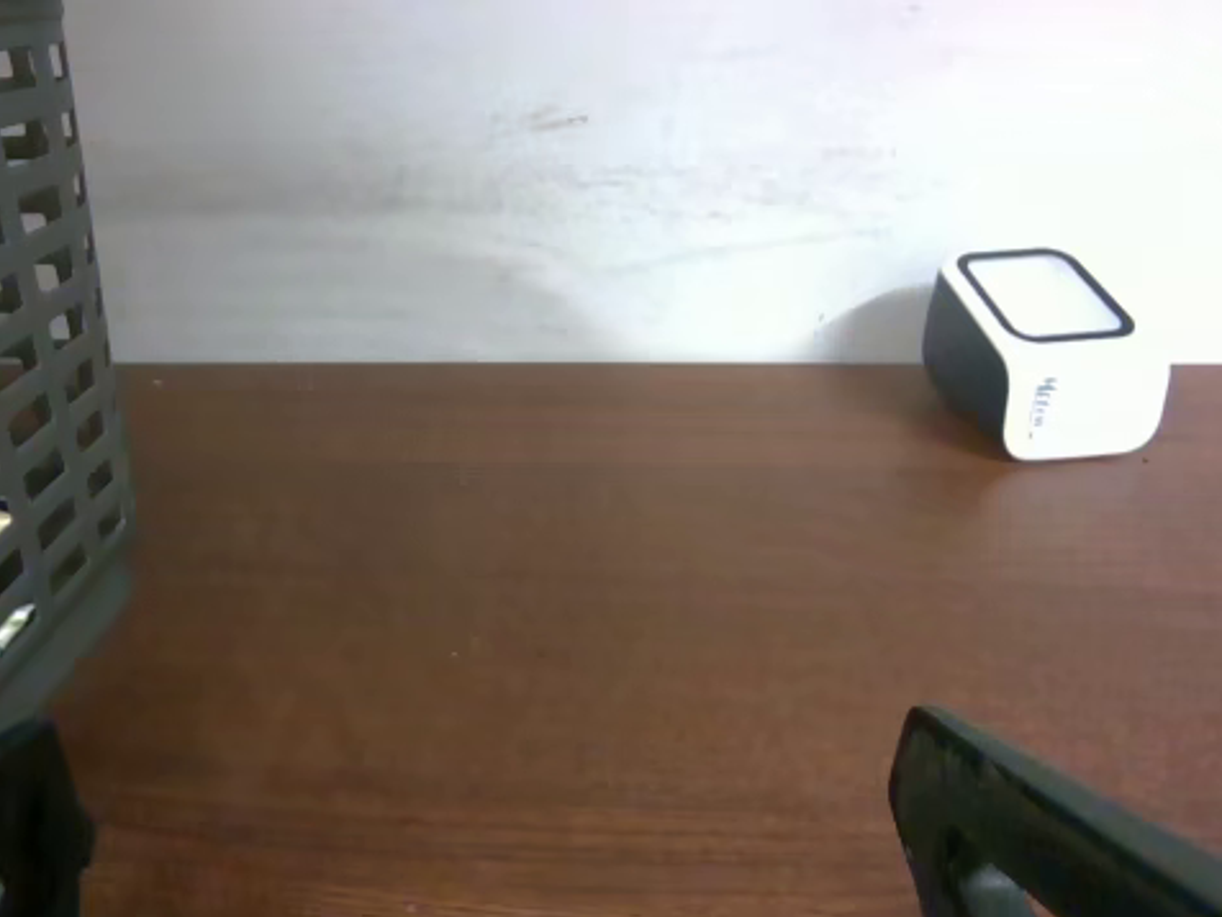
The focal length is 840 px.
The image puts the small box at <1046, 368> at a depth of 450 millimeters.
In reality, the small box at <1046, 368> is 146 millimeters wide.
